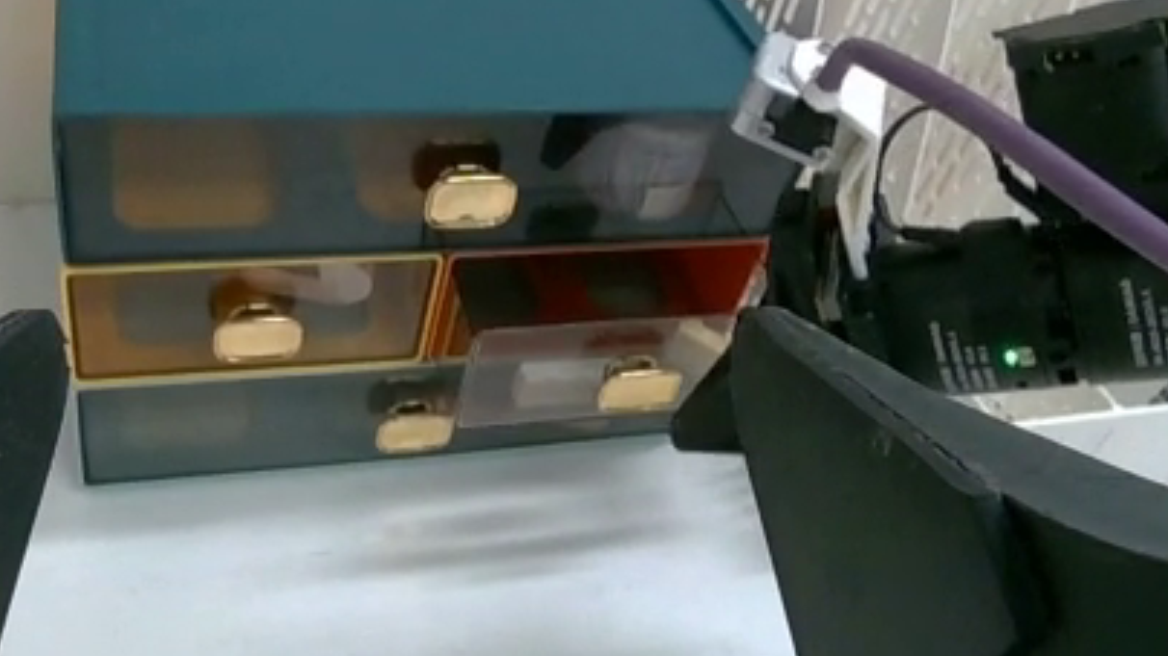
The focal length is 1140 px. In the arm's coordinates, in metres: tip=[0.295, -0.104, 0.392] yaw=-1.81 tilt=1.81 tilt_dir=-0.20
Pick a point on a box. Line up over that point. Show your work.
Box: at (365, 7)
Spot straight below the gripper: below the picture
Error right in the picture ≈ -0.004 m
Error up in the picture ≈ 0.349 m
Picture right, in the arm's axes = (cos(yaw), sin(yaw)) = (cos(-1.81), sin(-1.81)) = (-0.237, -0.972)
Picture up, in the arm's axes = (-sin(yaw), cos(yaw)) = (0.972, -0.237)
Move = error right × picture right + error up × picture up = -0.004 × (-0.237, -0.972) + 0.349 × (0.972, -0.237) = (0.340, -0.079) m
Target = tip + move = (0.295, -0.104) + (0.340, -0.079) = (0.635, -0.183) m
Distance to move = √(0.340² + (-0.079)²) = 0.349 m
Lined up before moving (within 0.02 m)? 0.349 ≥ 0.02, so no
